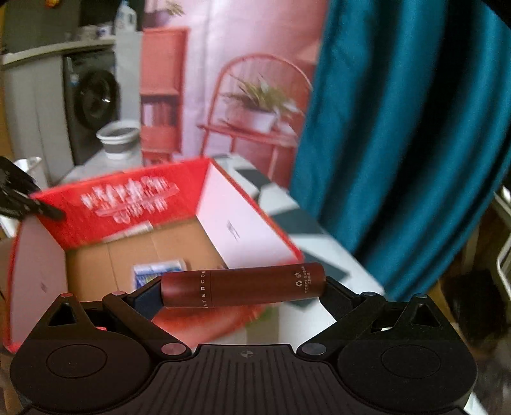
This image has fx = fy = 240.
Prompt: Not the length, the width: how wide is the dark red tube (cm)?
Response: 2.0 cm.

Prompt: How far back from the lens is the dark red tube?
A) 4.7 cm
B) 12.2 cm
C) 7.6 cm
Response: B

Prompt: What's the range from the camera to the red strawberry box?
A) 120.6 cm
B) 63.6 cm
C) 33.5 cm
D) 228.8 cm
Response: C

